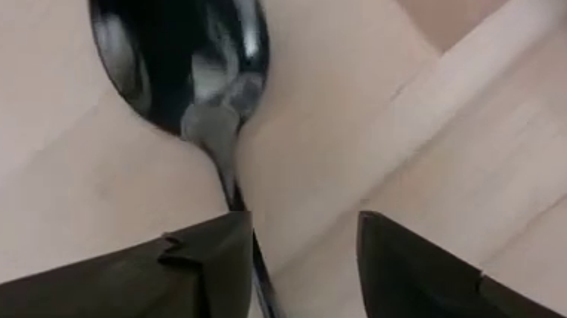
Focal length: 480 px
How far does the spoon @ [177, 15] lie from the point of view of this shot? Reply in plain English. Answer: 3.9 inches or so.
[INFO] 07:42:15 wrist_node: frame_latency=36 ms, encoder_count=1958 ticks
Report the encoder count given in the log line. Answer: The encoder count is 1958 ticks.
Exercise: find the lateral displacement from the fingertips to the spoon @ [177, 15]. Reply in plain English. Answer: 1.0 inches to the left or so.
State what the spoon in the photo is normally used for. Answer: It is normally used for eating, stirring or scooping food.
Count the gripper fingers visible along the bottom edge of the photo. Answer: There are two gripper fingers visible.
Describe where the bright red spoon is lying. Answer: The spoon is black, not red.
